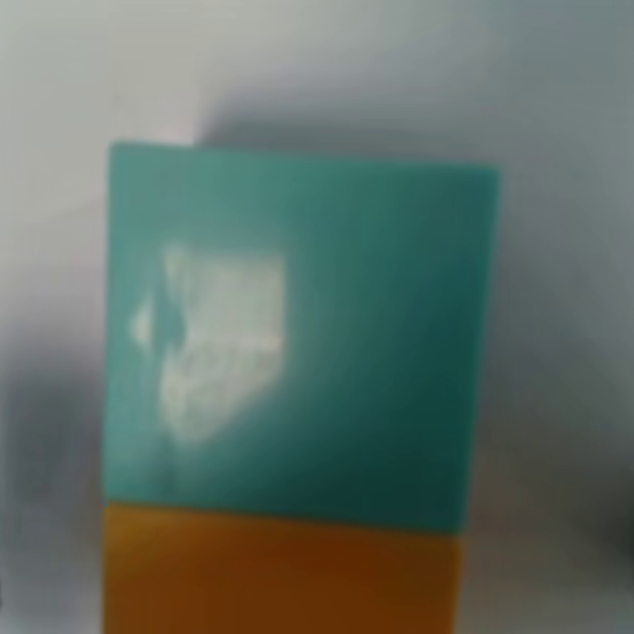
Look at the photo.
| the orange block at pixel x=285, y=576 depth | 4in |
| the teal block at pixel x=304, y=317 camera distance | 4in |
